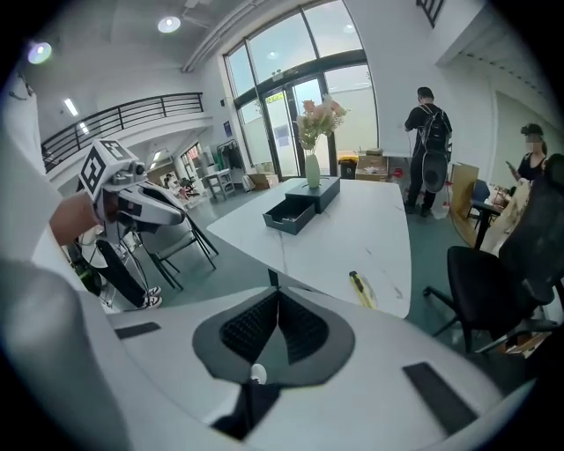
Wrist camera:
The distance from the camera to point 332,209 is 18.9 inches.
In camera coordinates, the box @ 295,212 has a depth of 20.4 inches.
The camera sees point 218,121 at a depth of 134.6 inches.
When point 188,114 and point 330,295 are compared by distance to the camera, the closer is point 330,295.
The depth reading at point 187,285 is 47.3 inches.
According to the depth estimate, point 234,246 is 15.9 inches from the camera.
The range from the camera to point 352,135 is 91.0 inches.
